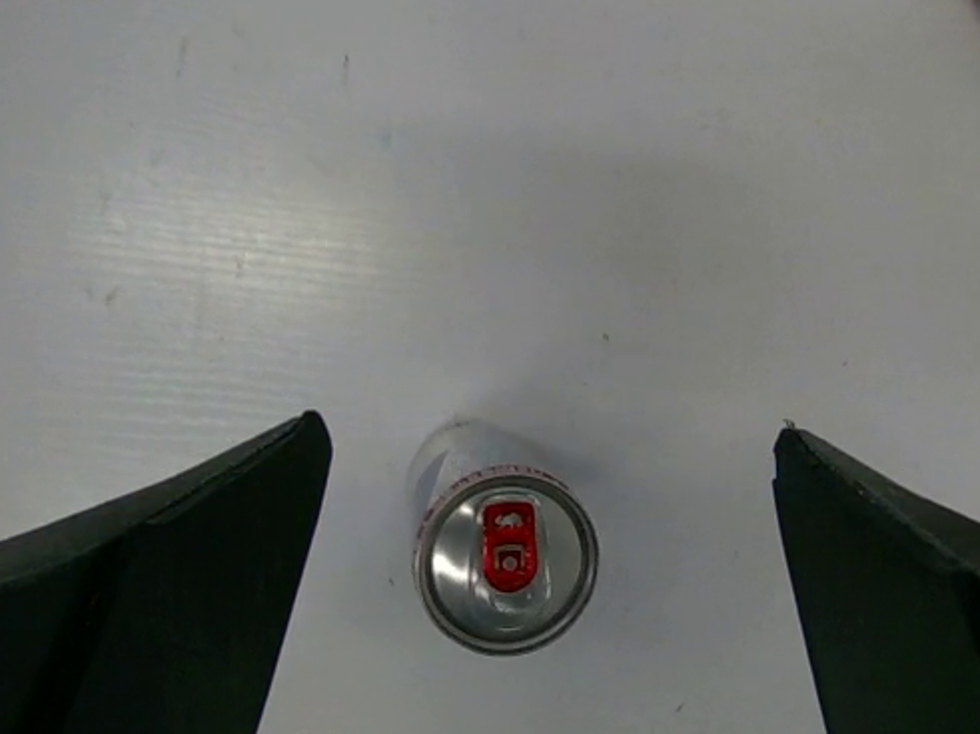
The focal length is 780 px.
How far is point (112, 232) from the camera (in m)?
0.310
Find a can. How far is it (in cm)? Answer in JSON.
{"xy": [505, 547], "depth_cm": 21.4}
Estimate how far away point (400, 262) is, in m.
0.335
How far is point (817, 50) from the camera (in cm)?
37.9
